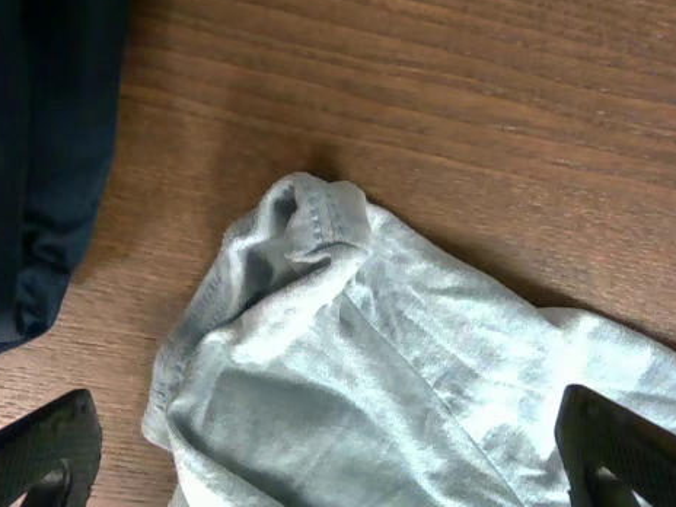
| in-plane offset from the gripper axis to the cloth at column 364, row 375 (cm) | right by 1.1, down by 3.8 |
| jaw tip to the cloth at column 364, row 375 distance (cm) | 6.7 |
